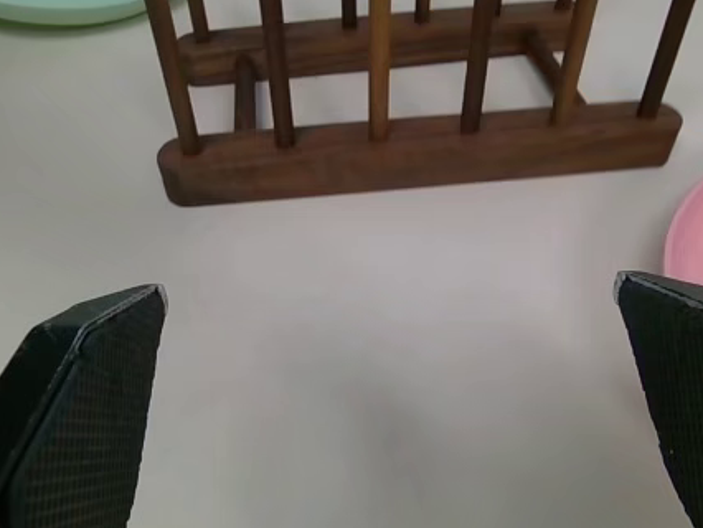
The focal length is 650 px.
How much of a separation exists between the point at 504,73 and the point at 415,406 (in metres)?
0.20

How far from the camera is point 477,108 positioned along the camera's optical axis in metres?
0.25

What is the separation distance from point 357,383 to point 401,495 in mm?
37

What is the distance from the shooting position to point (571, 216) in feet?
0.83

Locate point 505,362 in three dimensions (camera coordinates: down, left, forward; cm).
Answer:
(3.1, -4.8, 20.5)

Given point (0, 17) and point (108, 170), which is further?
point (0, 17)

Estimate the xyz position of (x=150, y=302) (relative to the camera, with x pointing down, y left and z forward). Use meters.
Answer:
(0.006, 0.029, 0.094)

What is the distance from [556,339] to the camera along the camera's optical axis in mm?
211

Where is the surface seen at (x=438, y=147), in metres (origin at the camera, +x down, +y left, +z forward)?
(-0.046, -0.034, 0.257)

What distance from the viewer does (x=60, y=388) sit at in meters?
0.07

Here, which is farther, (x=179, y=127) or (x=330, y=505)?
(x=179, y=127)

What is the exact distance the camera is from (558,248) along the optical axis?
9.45 inches

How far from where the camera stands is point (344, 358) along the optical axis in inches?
8.15

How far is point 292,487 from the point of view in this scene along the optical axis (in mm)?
178

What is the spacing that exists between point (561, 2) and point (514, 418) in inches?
9.32

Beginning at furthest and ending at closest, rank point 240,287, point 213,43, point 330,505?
point 213,43 → point 240,287 → point 330,505

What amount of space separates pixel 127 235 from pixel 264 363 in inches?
3.31

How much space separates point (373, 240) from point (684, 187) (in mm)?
128

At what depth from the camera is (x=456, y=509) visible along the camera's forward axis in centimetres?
17.3

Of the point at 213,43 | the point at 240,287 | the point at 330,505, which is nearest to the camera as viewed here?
the point at 330,505

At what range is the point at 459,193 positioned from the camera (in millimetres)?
263

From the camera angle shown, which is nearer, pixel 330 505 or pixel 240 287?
pixel 330 505

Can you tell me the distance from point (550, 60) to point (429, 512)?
0.23 meters
